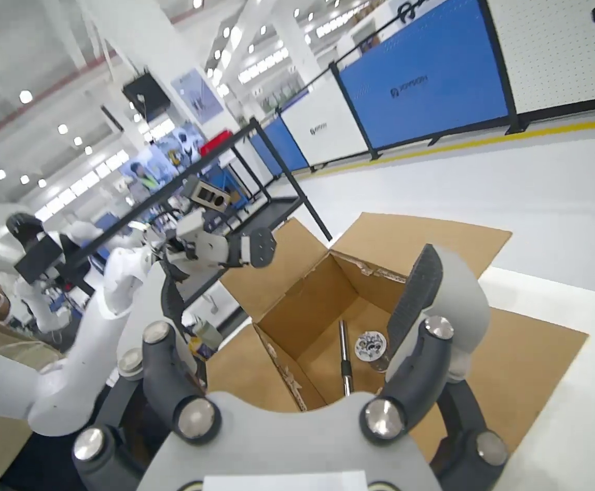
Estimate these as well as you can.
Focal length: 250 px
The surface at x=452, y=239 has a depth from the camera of 36 centimetres.
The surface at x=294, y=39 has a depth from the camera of 461 centimetres.
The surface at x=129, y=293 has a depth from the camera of 38 centimetres.
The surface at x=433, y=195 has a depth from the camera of 177 centimetres.
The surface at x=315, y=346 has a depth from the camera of 58 centimetres.
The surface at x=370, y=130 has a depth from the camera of 270 centimetres.
